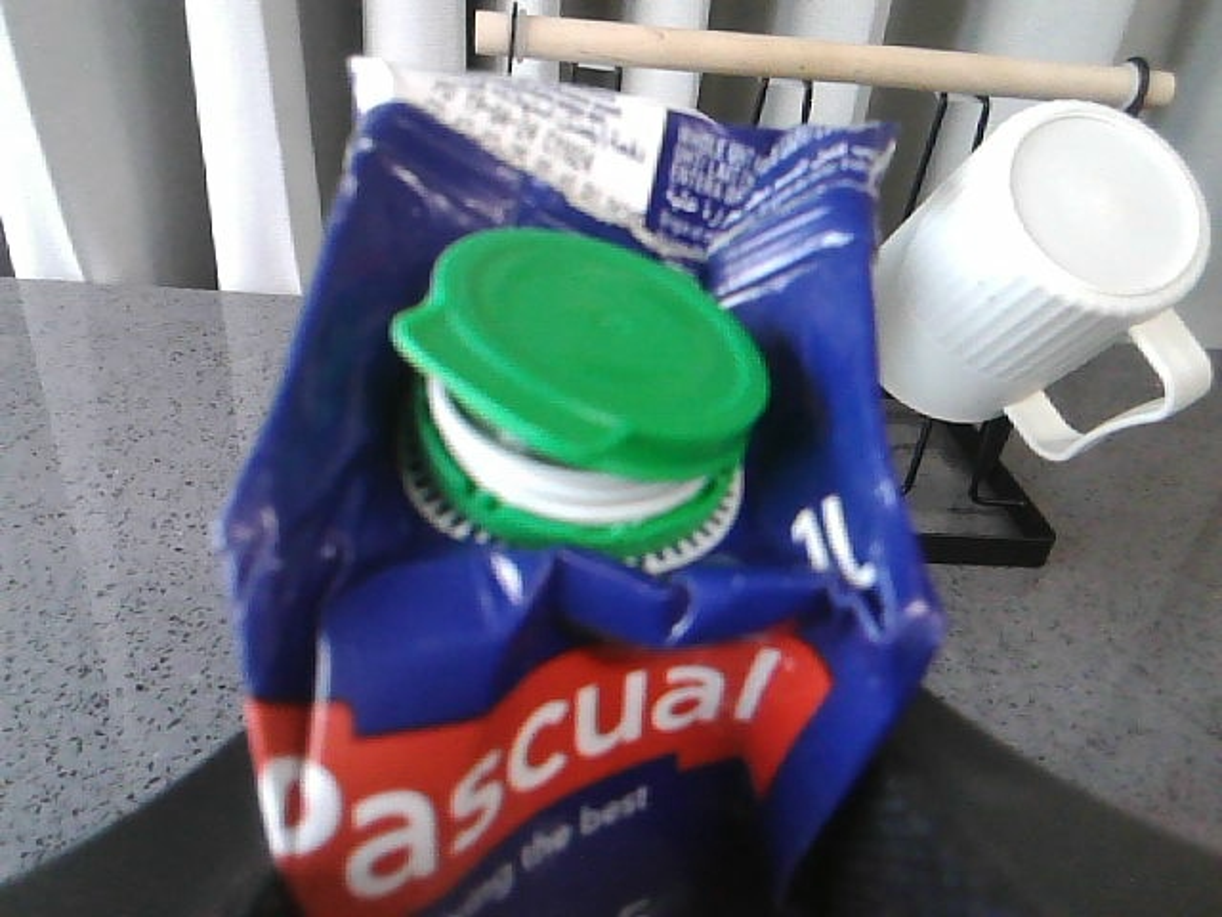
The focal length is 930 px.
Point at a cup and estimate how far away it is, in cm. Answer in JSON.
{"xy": [1058, 247], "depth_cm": 27.7}
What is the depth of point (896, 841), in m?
0.07
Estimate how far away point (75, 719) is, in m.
0.27
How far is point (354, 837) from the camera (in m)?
0.07
